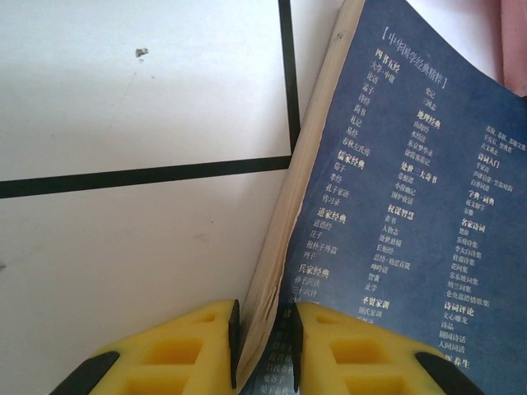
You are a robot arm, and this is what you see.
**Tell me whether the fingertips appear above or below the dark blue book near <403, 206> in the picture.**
below

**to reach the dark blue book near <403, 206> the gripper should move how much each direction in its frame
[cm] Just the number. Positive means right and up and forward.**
[+4.3, +2.5, +2.2]

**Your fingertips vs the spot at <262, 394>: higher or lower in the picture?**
higher

